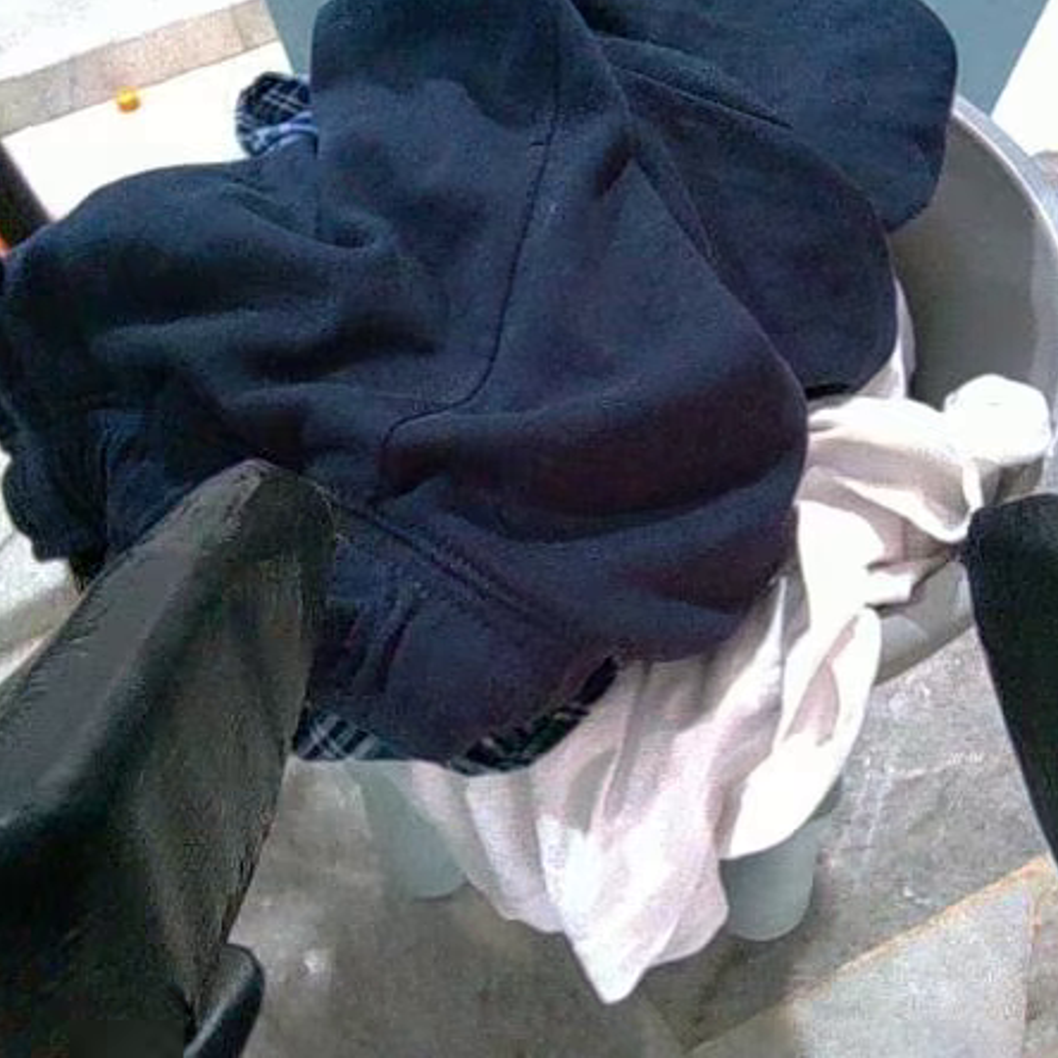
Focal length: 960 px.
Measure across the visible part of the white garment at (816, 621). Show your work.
True span: about 21.2 cm
Opposite edges: (492, 899), (1047, 425)
Span in the image = sqrt((1047 - 492)^2 + (899 - 425)^2) = 730 px
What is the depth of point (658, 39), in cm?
27.7
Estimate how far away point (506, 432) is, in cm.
20.8
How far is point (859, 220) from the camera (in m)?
0.272
